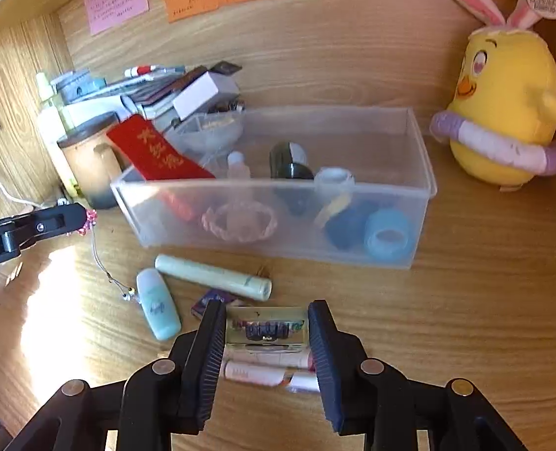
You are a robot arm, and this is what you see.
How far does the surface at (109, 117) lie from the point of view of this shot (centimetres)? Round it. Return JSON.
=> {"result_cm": 32}
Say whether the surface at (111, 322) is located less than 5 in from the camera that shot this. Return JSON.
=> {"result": false}
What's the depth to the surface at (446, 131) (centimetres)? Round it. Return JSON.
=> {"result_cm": 25}
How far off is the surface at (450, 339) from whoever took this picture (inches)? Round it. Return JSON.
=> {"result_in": 6}
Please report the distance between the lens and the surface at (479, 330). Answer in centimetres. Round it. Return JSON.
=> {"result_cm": 16}
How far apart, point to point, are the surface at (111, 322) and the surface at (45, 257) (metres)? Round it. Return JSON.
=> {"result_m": 0.19}
